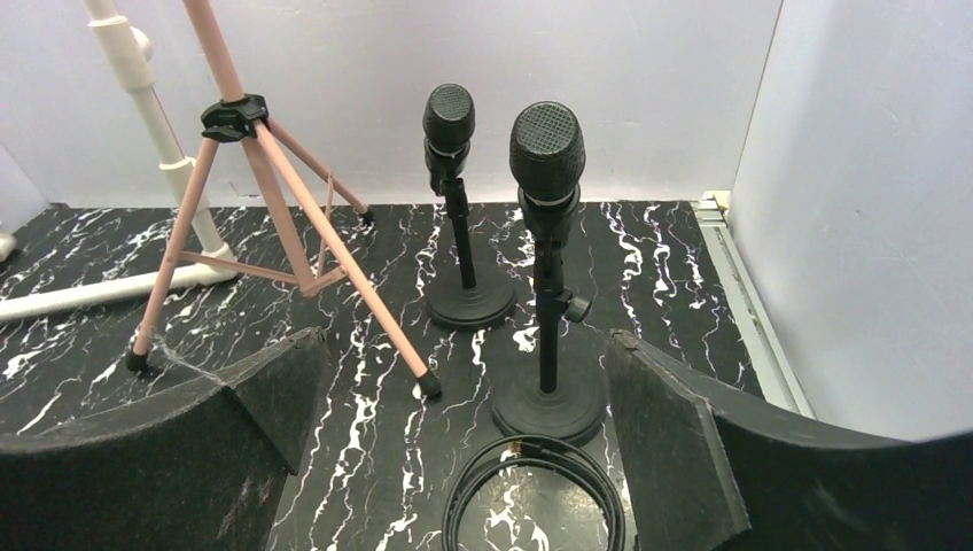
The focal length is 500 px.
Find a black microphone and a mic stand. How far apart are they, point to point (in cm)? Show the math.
Black microphone: at (545, 137), depth: about 26.4 cm
Mic stand: at (545, 406), depth: about 46.6 cm
Gap in the image plane: about 19.6 cm
Depth gap = 46.6 - 26.4 = 20.2 cm
Straight-line distance = sqrt(gap in the image plane^2 + depth gap^2) = sqrt(19.6^2 + 20.2^2) = 28.1 cm
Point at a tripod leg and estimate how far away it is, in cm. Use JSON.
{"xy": [137, 361], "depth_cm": 55.7}
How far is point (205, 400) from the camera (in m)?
0.088
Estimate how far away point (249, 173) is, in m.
0.830
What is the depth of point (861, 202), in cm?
43.9
